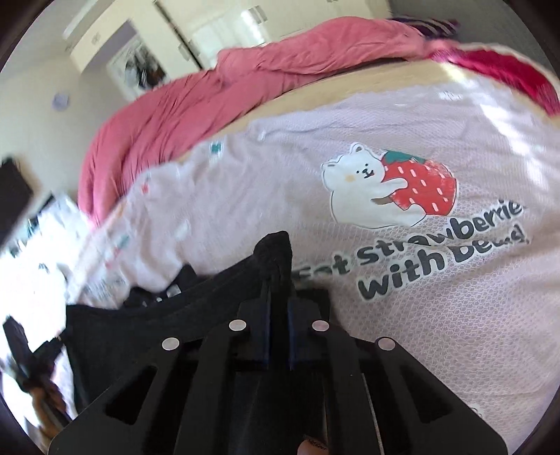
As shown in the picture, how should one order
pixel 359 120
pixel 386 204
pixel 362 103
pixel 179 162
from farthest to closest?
pixel 179 162 > pixel 362 103 > pixel 359 120 > pixel 386 204

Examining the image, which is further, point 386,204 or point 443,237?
point 386,204

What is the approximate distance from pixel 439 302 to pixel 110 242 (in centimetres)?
68.8

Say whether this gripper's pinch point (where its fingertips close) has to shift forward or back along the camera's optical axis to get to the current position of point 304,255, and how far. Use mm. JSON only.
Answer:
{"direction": "forward", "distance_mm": 69}

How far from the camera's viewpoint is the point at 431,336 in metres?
0.104

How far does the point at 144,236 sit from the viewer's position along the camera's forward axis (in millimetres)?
362

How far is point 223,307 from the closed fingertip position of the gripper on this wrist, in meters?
0.059

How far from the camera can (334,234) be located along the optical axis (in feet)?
0.652

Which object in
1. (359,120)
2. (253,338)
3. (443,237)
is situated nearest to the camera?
(253,338)

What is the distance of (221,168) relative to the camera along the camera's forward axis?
40.1 centimetres

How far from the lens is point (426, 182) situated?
176mm

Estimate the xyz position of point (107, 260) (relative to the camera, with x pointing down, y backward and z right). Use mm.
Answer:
(76, -411, -429)

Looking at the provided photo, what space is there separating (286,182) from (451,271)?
0.225 meters

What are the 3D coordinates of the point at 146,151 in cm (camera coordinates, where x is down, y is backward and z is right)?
(-33.5, -73.9, -55.9)

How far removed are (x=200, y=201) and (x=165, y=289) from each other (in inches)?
7.08

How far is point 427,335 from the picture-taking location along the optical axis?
10.7cm

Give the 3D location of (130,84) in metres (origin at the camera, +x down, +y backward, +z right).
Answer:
(-2.123, -2.009, -2.159)

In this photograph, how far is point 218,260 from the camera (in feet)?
0.809

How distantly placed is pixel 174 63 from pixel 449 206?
260.9 cm

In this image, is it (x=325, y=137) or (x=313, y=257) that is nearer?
(x=313, y=257)

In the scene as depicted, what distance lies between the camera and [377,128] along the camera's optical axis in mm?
264

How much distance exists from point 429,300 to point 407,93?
42.0 cm

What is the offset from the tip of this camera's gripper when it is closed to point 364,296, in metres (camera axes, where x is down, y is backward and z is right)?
(0.014, -0.018, 0.064)

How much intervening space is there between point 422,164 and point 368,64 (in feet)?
2.361

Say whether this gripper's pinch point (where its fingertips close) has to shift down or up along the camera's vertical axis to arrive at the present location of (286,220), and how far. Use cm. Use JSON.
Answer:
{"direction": "up", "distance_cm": 4.8}

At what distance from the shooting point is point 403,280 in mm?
137
